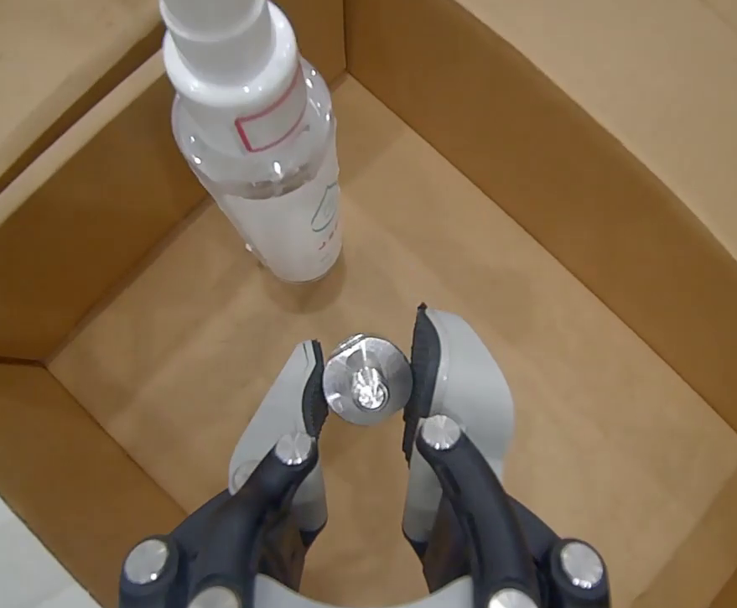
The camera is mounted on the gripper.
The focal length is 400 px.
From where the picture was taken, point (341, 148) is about 8.1 inches away.
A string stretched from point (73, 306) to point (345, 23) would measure 6.9 inches.
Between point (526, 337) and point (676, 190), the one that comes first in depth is point (676, 190).
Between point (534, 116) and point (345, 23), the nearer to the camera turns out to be point (534, 116).
